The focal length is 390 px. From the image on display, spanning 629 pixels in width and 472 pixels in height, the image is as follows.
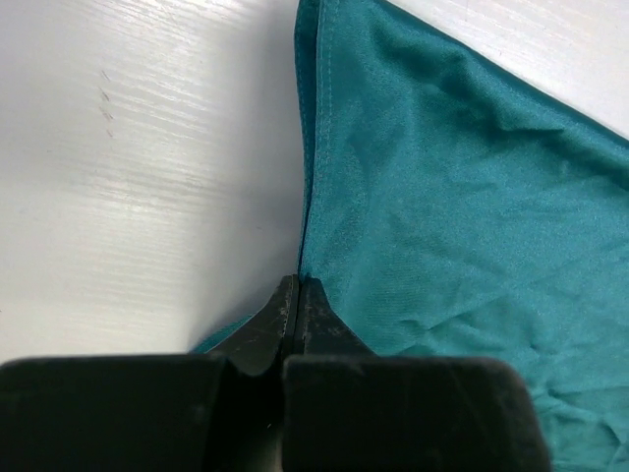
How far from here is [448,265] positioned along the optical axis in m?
0.223

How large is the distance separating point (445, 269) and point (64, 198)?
0.200 meters

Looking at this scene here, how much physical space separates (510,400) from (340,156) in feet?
0.524

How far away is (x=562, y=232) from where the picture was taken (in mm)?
224

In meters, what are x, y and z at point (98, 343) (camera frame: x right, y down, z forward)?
(-0.120, 0.056, 0.209)

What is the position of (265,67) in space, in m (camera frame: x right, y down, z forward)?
(-0.022, -0.074, 0.162)

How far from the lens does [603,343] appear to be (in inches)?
10.53

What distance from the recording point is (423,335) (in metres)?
0.241

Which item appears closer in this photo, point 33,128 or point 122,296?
point 33,128

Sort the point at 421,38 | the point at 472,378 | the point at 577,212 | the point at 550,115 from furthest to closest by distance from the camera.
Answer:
the point at 577,212, the point at 550,115, the point at 421,38, the point at 472,378

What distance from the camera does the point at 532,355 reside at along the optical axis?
261mm

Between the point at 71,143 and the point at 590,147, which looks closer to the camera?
the point at 71,143

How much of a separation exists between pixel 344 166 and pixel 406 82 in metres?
0.046

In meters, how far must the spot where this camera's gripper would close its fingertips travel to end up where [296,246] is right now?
0.053

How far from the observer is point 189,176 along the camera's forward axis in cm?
17.8

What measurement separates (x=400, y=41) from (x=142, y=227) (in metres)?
0.144

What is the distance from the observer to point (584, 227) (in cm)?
22.4

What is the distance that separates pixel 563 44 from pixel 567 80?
0.054 ft

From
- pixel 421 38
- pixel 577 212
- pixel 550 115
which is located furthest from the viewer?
pixel 577 212

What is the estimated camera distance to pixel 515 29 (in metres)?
0.170

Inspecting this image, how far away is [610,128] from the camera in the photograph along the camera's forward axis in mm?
197

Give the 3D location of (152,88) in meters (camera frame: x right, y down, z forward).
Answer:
(-0.069, -0.064, 0.160)

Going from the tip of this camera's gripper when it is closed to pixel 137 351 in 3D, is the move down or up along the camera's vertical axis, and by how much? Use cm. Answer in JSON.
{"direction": "down", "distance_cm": 4.6}

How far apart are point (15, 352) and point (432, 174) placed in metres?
0.240

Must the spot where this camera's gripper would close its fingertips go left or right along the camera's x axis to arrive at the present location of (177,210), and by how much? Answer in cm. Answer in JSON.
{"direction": "left", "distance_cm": 6.1}

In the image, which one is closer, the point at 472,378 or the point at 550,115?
the point at 472,378

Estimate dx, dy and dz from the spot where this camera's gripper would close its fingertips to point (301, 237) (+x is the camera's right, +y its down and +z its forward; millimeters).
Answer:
(-2, -18, 38)
